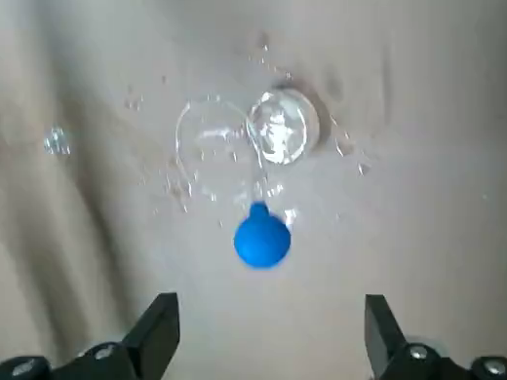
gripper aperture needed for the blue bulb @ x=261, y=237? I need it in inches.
1.4 inches
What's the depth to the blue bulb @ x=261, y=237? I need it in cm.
24.0 centimetres
